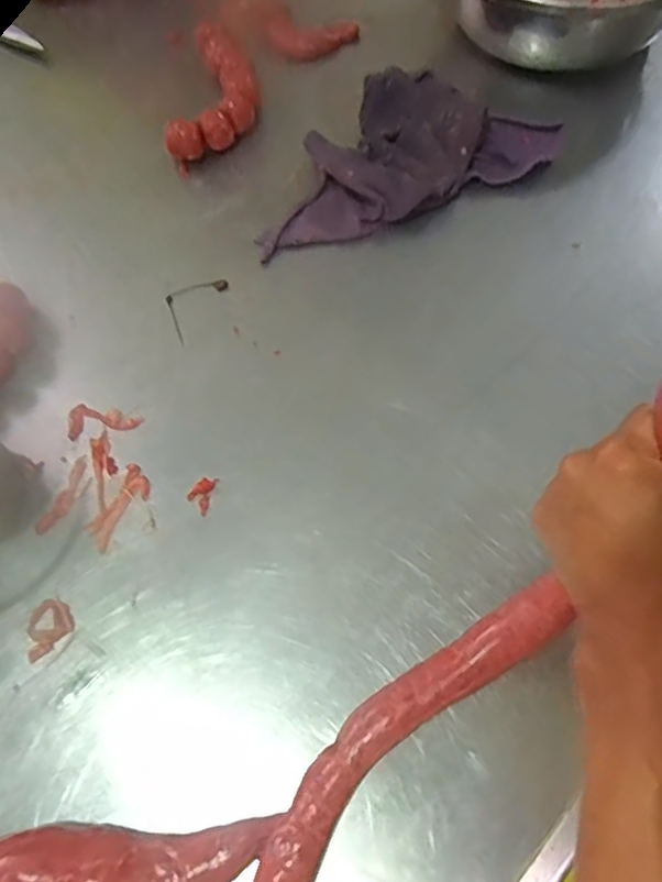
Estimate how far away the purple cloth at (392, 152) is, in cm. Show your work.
Opposite edges: (257, 241), (562, 129)
Real span ≈ 30.6 cm
Span in pixels = √((562 - 257)² + (241 - 129)²) = 325 px
Focal length ≈ 670 px
Distance from the camera = focal length · real span / span in pixels = 670 · 30.6 / 325 = 63.1 cm
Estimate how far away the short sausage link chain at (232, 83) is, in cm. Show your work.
Opposite edges: (225, 29), (182, 173)
Real span ≈ 15.3 cm
Span in pixels = √((225 - 182)² + (173 - 29)²) = 150 px
Distance from the camera = focal length · real span / span in pixels = 670 · 15.3 / 150 = 68.3 cm
